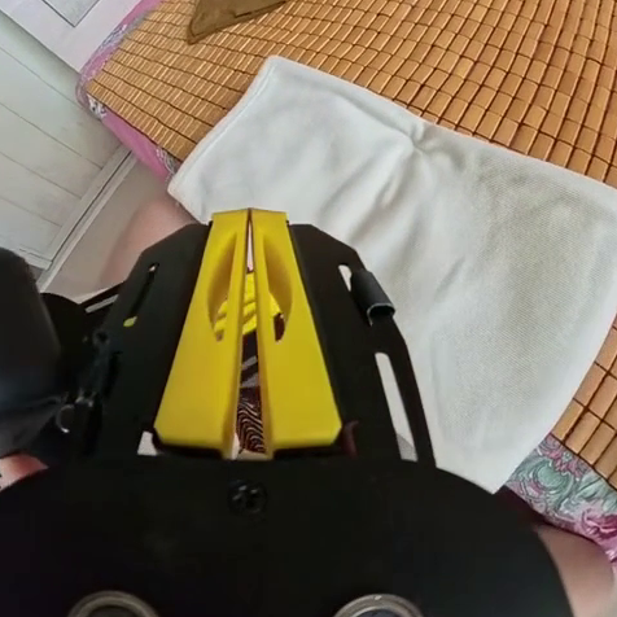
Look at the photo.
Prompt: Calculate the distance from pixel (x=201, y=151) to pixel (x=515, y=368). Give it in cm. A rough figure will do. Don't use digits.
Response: forty-three centimetres

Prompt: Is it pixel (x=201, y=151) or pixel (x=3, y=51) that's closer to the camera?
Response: pixel (x=201, y=151)

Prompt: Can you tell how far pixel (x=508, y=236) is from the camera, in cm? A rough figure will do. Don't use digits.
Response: thirty centimetres

